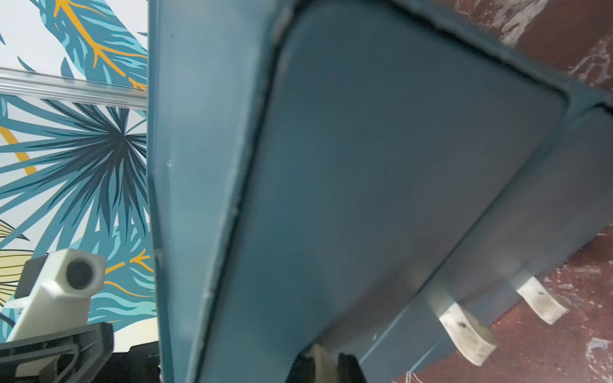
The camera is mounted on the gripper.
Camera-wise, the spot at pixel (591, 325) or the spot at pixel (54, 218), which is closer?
spot at pixel (591, 325)
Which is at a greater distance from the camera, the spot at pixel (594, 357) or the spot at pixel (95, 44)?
spot at pixel (95, 44)
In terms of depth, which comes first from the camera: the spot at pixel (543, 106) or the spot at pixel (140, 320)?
spot at pixel (543, 106)
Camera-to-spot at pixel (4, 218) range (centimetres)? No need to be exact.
55
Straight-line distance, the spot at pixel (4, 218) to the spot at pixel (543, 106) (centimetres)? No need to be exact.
77
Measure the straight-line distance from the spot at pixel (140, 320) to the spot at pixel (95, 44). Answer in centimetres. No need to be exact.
50
